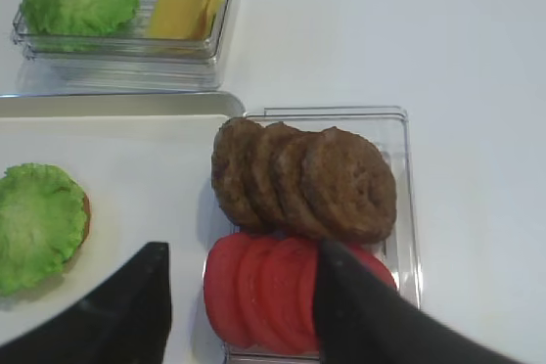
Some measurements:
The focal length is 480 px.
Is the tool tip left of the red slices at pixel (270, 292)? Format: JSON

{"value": true}

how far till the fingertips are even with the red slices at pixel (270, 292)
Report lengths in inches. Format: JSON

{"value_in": 6.9}

